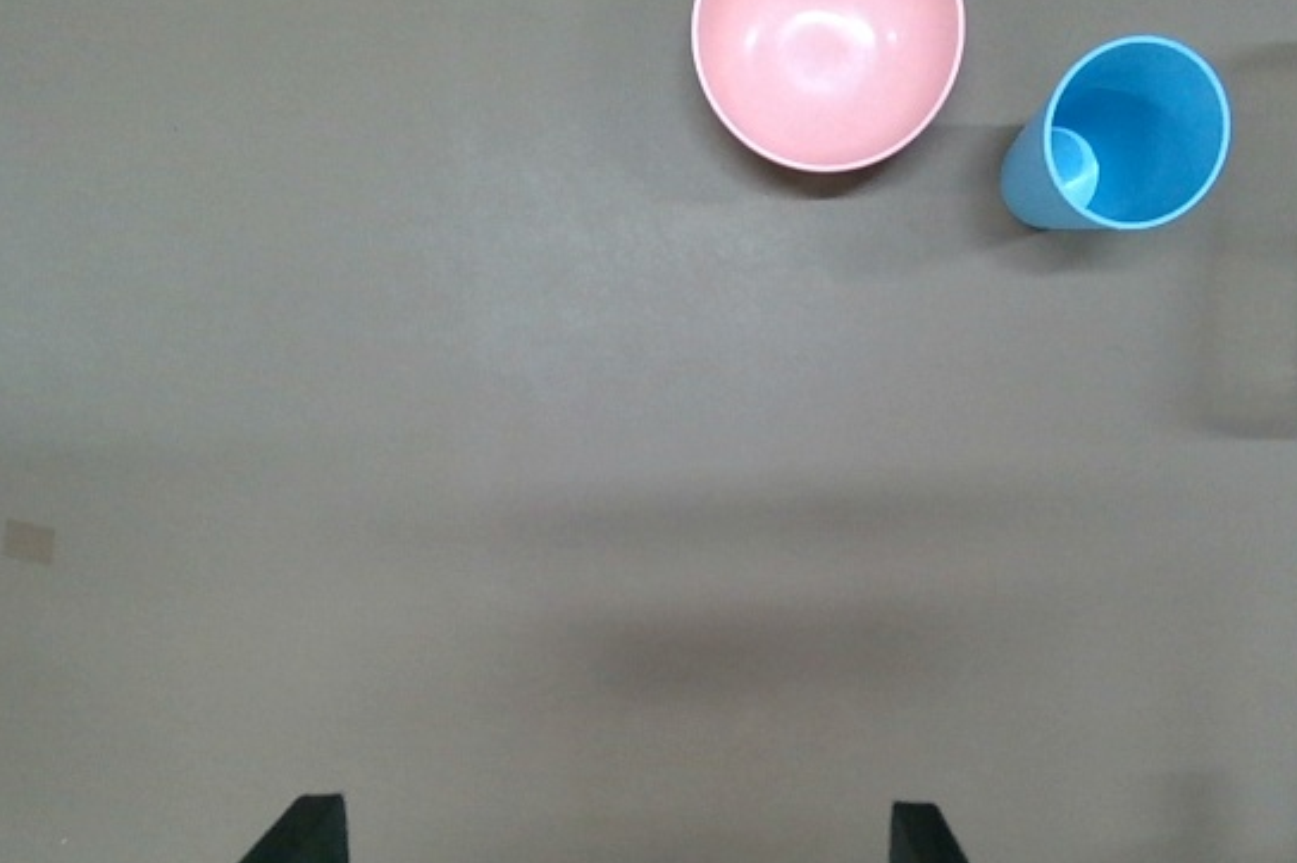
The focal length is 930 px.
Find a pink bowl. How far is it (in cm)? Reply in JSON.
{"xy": [826, 34], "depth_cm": 49.8}
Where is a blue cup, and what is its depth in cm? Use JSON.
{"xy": [1124, 137], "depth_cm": 48.2}
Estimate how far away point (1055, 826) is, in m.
0.571
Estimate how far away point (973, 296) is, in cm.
53.0
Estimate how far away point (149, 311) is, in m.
0.536
